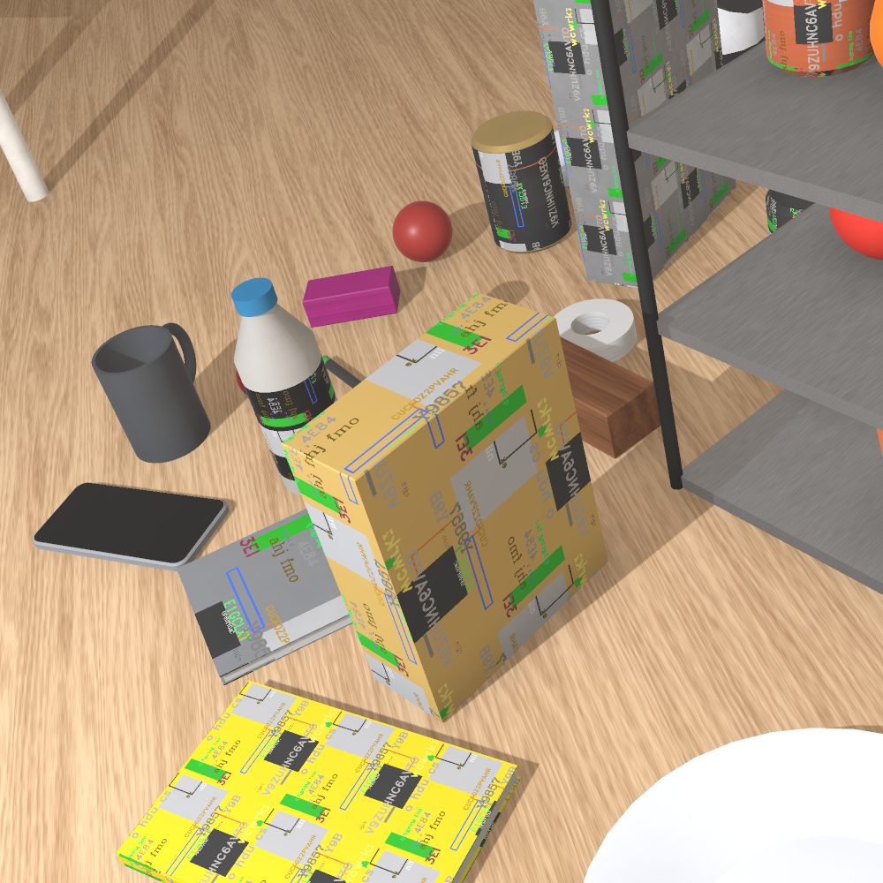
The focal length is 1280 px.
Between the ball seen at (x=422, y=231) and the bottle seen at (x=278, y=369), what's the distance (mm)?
317
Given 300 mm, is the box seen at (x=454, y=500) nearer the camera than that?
No.
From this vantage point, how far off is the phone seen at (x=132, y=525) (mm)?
990
